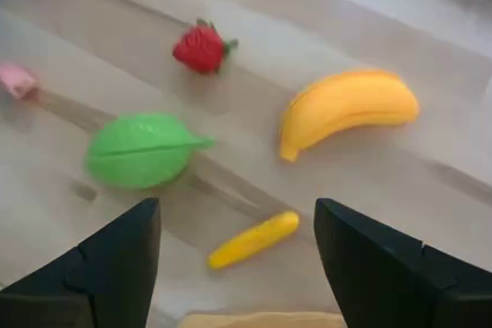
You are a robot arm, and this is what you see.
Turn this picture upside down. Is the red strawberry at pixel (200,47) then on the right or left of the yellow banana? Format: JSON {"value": "right"}
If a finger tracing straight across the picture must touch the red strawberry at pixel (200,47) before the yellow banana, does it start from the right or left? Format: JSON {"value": "left"}
